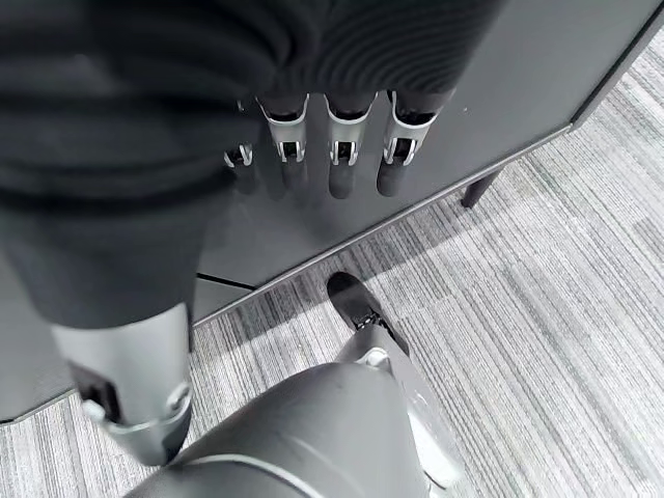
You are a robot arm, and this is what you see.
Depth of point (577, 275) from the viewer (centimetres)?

about 53.0 centimetres

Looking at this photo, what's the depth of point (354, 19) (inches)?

about 2.2 inches

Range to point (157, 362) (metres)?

about 0.075 metres

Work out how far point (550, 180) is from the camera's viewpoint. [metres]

about 0.572 metres

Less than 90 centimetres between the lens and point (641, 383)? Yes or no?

yes

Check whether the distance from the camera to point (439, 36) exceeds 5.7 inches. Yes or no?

no

